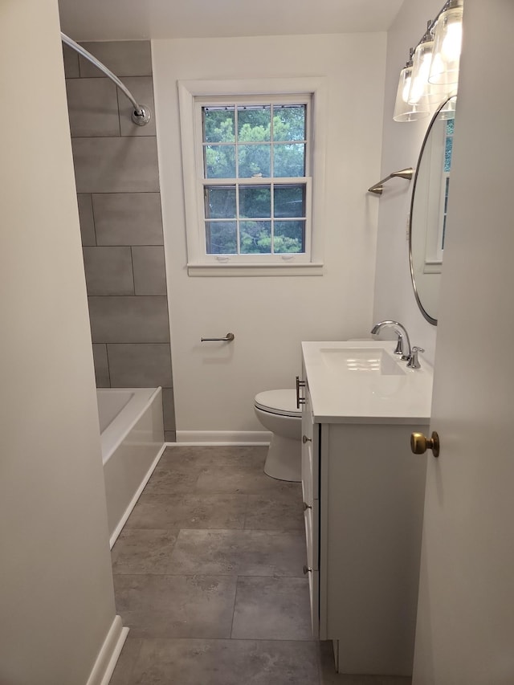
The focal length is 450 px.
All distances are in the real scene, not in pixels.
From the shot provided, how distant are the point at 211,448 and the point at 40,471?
6.80 ft

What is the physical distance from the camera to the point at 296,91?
8.59 ft

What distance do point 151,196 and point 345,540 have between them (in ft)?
7.35

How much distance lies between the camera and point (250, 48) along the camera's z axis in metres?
2.57

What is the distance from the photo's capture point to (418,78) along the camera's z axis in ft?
5.01

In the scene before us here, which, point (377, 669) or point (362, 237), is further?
point (362, 237)

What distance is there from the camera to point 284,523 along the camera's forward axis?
2.20 meters

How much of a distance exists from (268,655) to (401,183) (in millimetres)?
2068

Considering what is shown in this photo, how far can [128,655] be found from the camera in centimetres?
152

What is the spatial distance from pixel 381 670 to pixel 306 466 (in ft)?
2.31

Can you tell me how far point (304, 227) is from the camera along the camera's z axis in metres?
2.86

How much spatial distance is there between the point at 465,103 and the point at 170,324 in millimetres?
2361

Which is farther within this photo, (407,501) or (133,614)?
(133,614)

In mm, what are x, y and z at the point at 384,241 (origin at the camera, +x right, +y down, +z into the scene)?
(730, -580, 2590)

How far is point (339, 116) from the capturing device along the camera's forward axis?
264 cm

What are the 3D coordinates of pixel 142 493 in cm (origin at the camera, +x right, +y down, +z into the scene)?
(-64, 84, 252)

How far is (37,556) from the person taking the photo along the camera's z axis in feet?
3.35

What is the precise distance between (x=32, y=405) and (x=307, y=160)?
7.61ft

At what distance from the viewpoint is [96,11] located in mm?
2252

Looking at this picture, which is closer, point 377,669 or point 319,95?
point 377,669

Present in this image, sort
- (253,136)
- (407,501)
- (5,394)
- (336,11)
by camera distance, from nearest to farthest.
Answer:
(5,394) < (407,501) < (336,11) < (253,136)

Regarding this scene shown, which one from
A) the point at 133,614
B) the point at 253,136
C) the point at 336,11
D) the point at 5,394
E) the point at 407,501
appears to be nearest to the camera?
the point at 5,394

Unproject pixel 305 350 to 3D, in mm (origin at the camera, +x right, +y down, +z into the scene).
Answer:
(220, 36, 2045)
